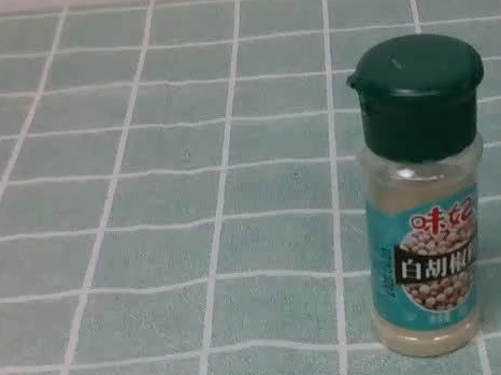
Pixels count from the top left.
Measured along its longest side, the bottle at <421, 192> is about 10.4 centimeters.
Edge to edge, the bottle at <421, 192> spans 3.4 centimeters.
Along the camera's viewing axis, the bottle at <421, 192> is 28.5 centimeters out.
